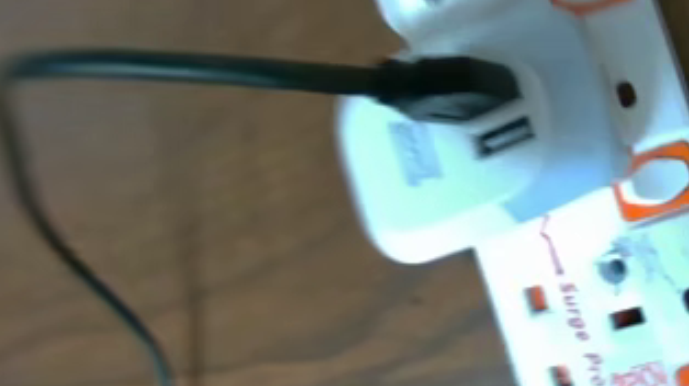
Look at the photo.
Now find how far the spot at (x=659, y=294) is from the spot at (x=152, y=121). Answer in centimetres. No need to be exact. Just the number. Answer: 21
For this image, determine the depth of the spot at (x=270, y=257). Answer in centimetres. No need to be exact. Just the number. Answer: 27
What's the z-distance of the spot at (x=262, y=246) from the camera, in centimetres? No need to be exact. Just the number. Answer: 27
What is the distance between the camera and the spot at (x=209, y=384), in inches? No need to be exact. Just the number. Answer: 11
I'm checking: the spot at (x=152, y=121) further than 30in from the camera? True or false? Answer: False.
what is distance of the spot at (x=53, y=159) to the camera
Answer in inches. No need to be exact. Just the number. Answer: 13
